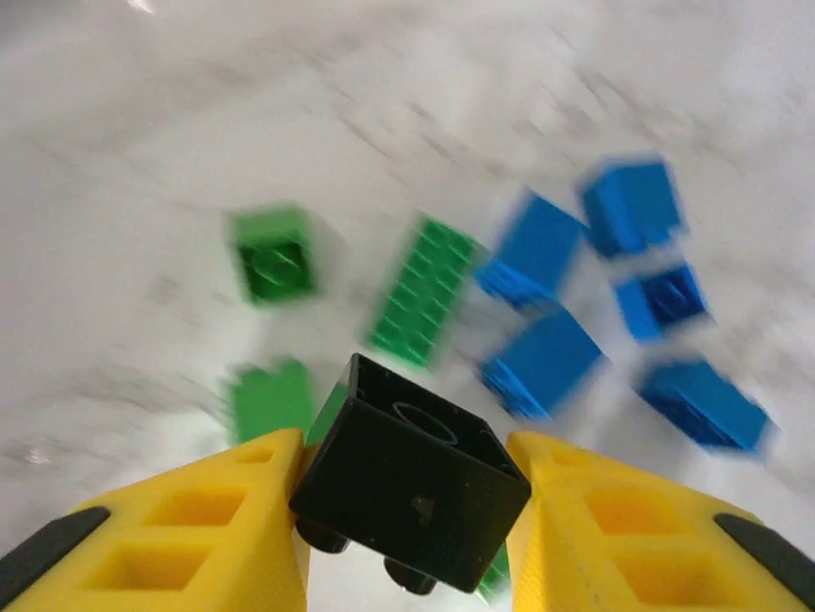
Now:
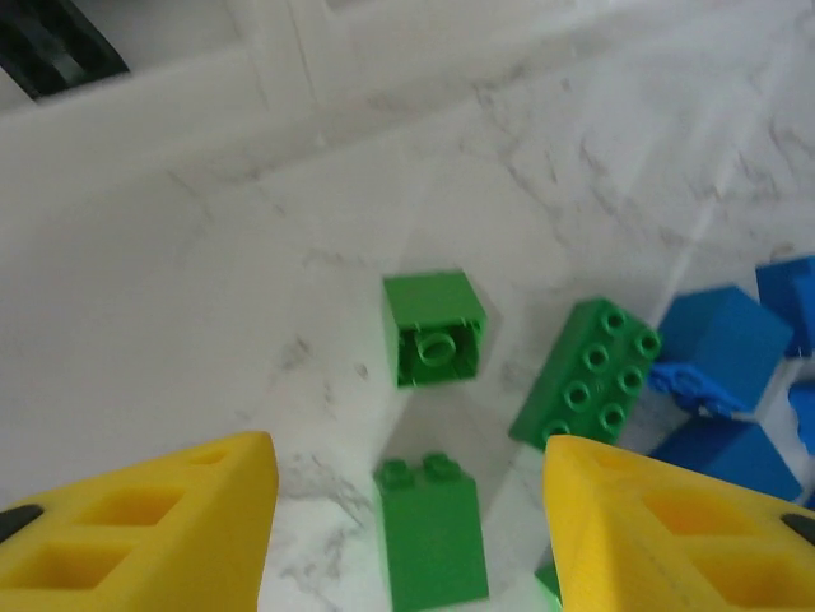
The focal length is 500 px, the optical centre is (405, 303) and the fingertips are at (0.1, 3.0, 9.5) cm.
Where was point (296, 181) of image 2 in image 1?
[150, 144]
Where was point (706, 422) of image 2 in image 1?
[530, 317]
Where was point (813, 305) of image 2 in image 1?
[611, 208]
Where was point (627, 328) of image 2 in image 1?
[446, 238]
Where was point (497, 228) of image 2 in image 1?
[338, 172]
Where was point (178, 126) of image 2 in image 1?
[26, 93]
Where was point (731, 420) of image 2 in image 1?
[544, 309]
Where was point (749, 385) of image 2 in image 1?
[552, 274]
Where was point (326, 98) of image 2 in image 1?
[168, 70]
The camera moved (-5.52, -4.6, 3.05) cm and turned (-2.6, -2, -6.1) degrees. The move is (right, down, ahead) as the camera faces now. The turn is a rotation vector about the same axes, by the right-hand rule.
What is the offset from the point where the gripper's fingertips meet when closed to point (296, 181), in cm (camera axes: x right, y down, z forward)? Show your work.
Same point in image 1: (150, 144)
Lens distortion: small
Without the rotation = (150, 144) rotated by (2.6, 2, 6.1) degrees = (187, 96)
Disparity in x = 187 − 296 = -109 px
Pixels from centre = 187 − 405 = -218 px
Depth = (focal length × move right − pixels from centre × move ahead) ÷ disparity = (500 × (-5.52) − (-218) × 3.05) ÷ (-109) = (-2760 − (-664.9)) ÷ (-109) = -2095.1 ÷ (-109) = 19.2 cm
Right of the camera = (x − centre x) × depth ÷ focal length = (296 − 405) × 19.2 ÷ 500 = -4.2 cm
Down from the camera = (y − centre y) × depth ÷ focal length = (181 − 303) × 19.2 ÷ 500 = -4.7 cm
From the fingertips = (right, down, depth) − fingertips = (-4.2, -4.7, 19.2) − (0.1, 3.0, 9.5) = (-4.3, -7.7, 9.7) cm
Would closing now pinch that exact spot? no
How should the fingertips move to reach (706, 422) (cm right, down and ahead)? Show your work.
Same point in image 1: (530, 317)
Lens distortion: small
Without the rotation = (530, 317) rotated by (2.6, 2, 6.1) degrees = (548, 309)
Disparity in x = 548 − 706 = -158 px
Pixels from centre = 548 − 405 = 143 px
Depth = (focal length × move right − pixels from centre × move ahead) ÷ disparity = (500 × (-5.52) − 143 × 3.05) ÷ (-158) = (-2760 − 436.15) ÷ (-158) = -3196.15 ÷ (-158) = 20.2 cm
Right of the camera = (x − centre x) × depth ÷ focal length = (706 − 405) × 20.2 ÷ 500 = 12.2 cm
Down from the camera = (y − centre y) × depth ÷ focal length = (422 − 303) × 20.2 ÷ 500 = 4.8 cm
From the fingertips = (right, down, depth) − fingertips = (12.2, 4.8, 20.2) − (0.1, 3.0, 9.5) = (12.1, 1.8, 10.7) cm
Would closing now pinch that exact spot? no
